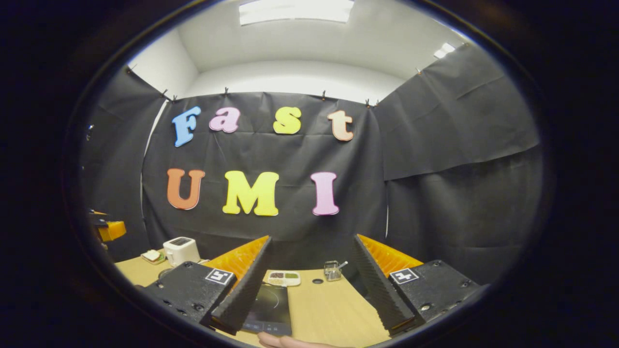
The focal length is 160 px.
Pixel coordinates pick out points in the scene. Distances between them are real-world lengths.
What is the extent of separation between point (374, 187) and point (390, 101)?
2.518 feet

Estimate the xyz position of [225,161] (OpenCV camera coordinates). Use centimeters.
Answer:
(-58.3, -12.8, 94.5)

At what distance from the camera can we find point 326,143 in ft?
3.514

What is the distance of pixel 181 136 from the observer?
0.841 m

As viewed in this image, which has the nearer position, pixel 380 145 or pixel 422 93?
pixel 422 93

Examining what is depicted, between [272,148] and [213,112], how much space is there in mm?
634

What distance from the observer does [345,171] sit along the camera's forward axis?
1026 mm

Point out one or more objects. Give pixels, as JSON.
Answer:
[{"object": "flat black induction cooktop", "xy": [270, 306]}]

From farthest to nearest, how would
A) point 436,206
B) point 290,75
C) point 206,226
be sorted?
1. point 290,75
2. point 206,226
3. point 436,206

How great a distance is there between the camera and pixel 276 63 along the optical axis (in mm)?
1575

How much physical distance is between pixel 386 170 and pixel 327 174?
43.2cm

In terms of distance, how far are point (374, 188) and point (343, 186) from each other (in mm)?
231

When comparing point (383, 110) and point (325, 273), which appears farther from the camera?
point (383, 110)

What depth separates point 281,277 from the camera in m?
0.643

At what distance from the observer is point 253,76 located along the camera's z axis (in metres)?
1.488

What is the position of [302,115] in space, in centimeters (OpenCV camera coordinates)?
(-6.6, -54.8, 111.6)

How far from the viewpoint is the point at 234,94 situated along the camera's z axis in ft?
3.446

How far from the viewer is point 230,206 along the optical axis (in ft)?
2.938
